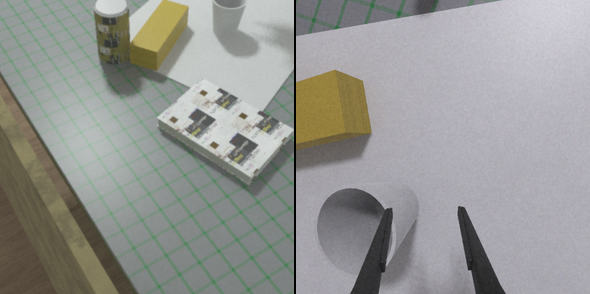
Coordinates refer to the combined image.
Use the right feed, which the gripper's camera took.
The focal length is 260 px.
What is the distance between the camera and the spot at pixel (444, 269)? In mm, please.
266 millimeters.
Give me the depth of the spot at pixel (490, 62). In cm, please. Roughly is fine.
Roughly 25 centimeters.
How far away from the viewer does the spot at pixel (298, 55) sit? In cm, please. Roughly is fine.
30 centimeters.
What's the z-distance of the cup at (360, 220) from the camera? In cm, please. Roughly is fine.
25 centimeters, roughly.
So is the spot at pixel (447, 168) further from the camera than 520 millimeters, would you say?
No.
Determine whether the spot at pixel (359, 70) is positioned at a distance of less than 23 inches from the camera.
Yes.
